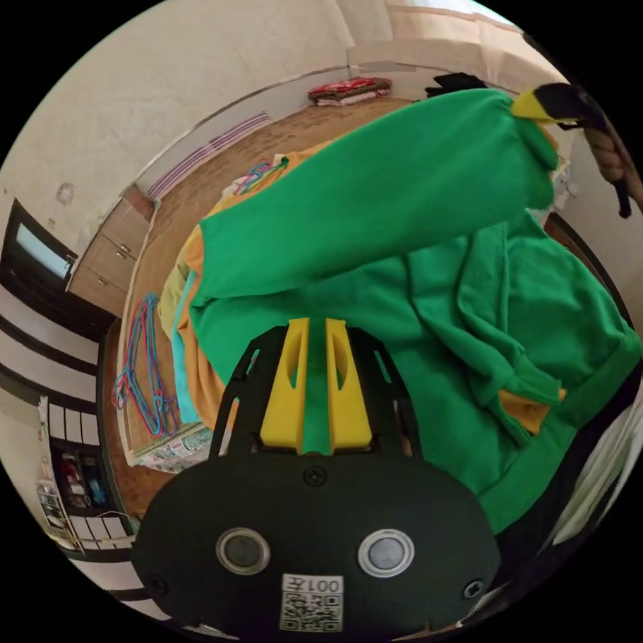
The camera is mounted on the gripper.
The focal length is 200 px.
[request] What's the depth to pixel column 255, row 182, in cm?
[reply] approximately 47.2 cm
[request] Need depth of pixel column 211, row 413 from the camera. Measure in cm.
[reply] approximately 23.7 cm
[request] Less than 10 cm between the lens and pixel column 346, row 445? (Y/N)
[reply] Y
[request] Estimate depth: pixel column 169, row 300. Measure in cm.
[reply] approximately 39.9 cm
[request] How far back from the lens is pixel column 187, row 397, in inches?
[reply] approximately 9.8 in
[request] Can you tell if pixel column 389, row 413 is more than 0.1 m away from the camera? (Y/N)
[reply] N
